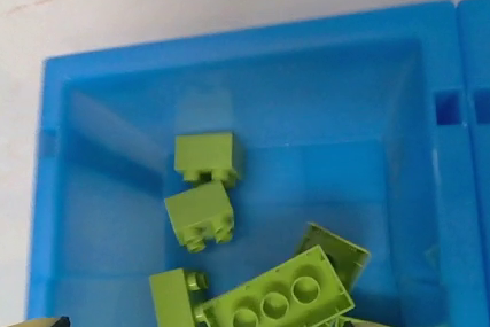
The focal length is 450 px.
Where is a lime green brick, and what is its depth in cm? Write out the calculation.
Position in the image: (200, 211)
Opposite edges: (172, 227), (231, 207)
Size in pixels = √((231 − 172)² + (227 − 207)²) = 62 px
True size ≈ 3.2 cm
Depth = focal length × true size / size in pixels = 450 × 3.2 / 62 = 23.2 cm
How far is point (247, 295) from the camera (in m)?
0.214
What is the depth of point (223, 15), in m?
0.290
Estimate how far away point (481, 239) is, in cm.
12.7
